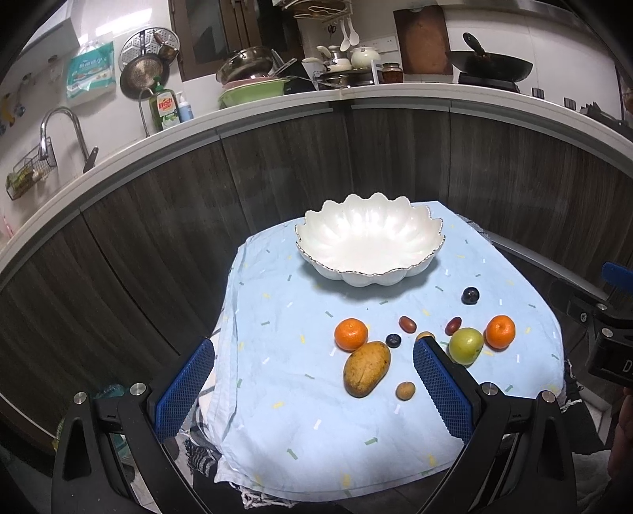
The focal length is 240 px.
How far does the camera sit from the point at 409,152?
613 millimetres

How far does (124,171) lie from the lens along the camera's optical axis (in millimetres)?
390

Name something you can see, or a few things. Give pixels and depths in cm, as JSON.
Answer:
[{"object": "pale blue confetti-print tablecloth", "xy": [277, 316], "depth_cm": 38.8}]

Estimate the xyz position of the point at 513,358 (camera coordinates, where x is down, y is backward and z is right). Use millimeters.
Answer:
(123, -234, 277)

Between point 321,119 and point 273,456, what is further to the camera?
point 321,119

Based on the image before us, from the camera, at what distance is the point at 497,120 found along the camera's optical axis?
356 millimetres

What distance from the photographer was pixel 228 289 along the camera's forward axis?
0.458 metres

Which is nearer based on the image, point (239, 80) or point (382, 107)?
point (382, 107)

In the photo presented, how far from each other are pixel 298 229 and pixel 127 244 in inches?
16.54

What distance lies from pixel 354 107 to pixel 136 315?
91.2 cm

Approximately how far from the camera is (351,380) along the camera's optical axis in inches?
10.13

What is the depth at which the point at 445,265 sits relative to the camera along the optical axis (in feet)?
1.349

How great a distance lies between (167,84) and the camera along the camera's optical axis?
66.4cm

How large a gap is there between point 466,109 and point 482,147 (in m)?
0.101

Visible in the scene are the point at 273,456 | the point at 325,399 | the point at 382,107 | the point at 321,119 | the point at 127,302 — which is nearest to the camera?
the point at 273,456

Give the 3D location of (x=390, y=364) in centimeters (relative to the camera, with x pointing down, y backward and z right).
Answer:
(12.4, -28.7, 10.1)

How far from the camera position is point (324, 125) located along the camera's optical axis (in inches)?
26.89

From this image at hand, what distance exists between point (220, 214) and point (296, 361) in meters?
0.456
